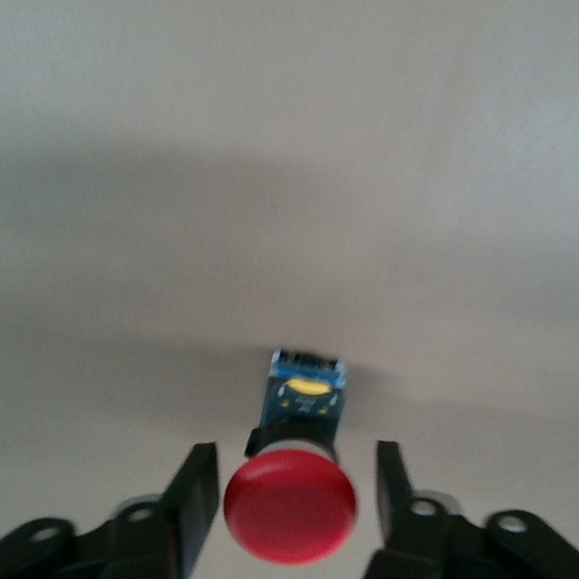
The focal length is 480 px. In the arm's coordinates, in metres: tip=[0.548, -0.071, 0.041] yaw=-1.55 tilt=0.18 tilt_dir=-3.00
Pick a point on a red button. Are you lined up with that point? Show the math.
Red button: pixel (289, 507)
Going straight down, the gripper lands at: (297, 468)
Error right in the image ≈ -0.001 m
Error up in the image ≈ 0.004 m
Image right, in the arm's axes = (cos(yaw), sin(yaw)) = (cos(-1.55), sin(-1.55)) = (0.021, -1.000)
Image up, in the arm's axes = (-sin(yaw), cos(yaw)) = (1.000, 0.021)
Move = error right × image right + error up × image up = -0.001 × (0.021, -1.000) + 0.004 × (1.000, 0.021) = (0.004, 0.001) m
Target = tip + move = (0.548, -0.071) + (0.004, 0.001) = (0.552, -0.070) m
Length of the move = √(0.004² + 0.001²) = 0.004 m
Lined up (within 0.02 m)? 0.004 < 0.02, so yes
